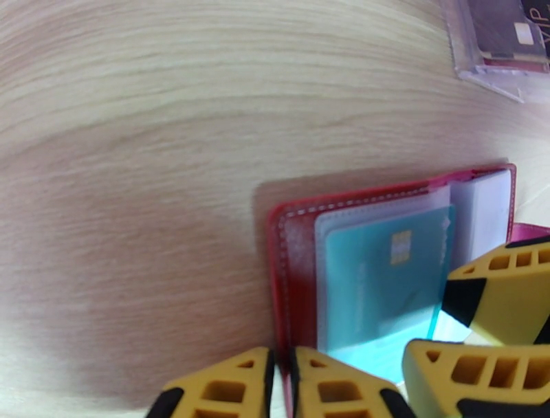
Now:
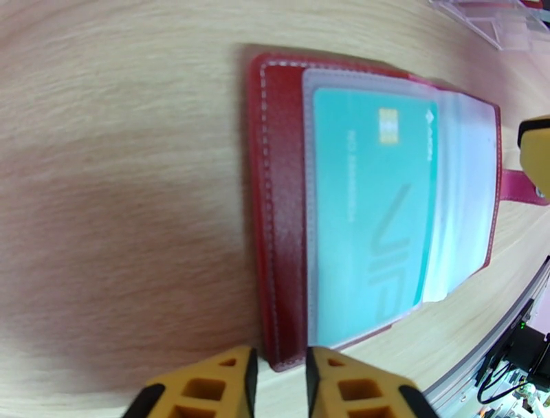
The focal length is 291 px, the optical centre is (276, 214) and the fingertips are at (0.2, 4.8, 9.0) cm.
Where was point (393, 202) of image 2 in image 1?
[399, 308]
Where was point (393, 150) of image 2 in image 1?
[404, 267]
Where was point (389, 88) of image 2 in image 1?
[404, 209]
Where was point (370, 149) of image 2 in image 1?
[380, 273]
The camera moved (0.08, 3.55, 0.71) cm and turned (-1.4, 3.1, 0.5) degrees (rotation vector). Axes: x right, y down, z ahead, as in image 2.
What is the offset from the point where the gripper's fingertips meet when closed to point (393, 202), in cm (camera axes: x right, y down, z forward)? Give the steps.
Match in image 1: (399, 308)
Lens distortion: too large to triangulate
Depth ≈ 9.1 cm
Right of the camera ≈ 3.9 cm
Down from the camera ≈ -0.4 cm
Offset = (right, down, depth) - fingertips = (3.9, -0.4, 9.1) - (0.2, 4.8, 9.0) = (3.7, -5.2, 0.1) cm
Between the fingers? no
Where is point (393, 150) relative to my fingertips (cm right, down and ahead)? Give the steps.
Match in image 1: (404, 267)
Lens distortion: too large to triangulate
Depth ≈ 8.6 cm
Right of the camera ≈ 3.8 cm
Down from the camera ≈ -2.0 cm
Offset = (right, down, depth) - fingertips = (3.8, -2.0, 8.6) - (0.2, 4.8, 9.0) = (3.6, -6.8, -0.4) cm
Between the fingers? no
